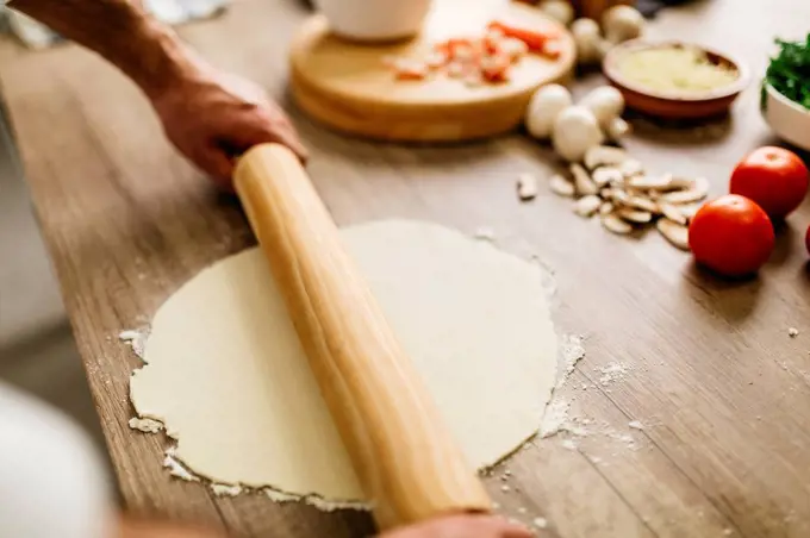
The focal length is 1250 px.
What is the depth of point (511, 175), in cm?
110.1
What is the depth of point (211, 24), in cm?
141.3
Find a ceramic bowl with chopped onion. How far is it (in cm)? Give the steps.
Position in the image: (675, 79)
Opposite edges: (603, 67), (743, 88)
Size in pixels = sqrt((743 - 603)^2 + (88 - 67)^2) = 142 px
Actual size: about 13.3 cm
Distance from the camera = focal length * actual size / size in pixels = 1250 * 13.3 / 142 = 117.1 cm
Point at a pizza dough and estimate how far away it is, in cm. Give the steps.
Position in the image: (276, 392)
Opposite edges: (134, 399), (552, 324)
Size in pixels = sqrt((552 - 134)^2 + (399 - 324)^2) = 425 px
Actual size: about 30.5 cm
Distance from the camera = focal length * actual size / size in pixels = 1250 * 30.5 / 425 = 89.7 cm
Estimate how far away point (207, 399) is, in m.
0.87
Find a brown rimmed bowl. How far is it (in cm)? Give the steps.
Position in the image: (674, 98)
Opposite edges: (605, 75), (739, 94)
Size in pixels = sqrt((739 - 605)^2 + (94 - 75)^2) = 135 px
Actual size: about 12.3 cm
Distance from the camera = focal length * actual size / size in pixels = 1250 * 12.3 / 135 = 113.9 cm
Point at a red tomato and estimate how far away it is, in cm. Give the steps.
Position in the image: (731, 236)
Opposite edges: (690, 225), (772, 246)
Size in pixels = sqrt((772 - 690)^2 + (246 - 225)^2) = 85 px
Actual size: about 6.4 cm
Distance from the camera = focal length * actual size / size in pixels = 1250 * 6.4 / 85 = 94.1 cm
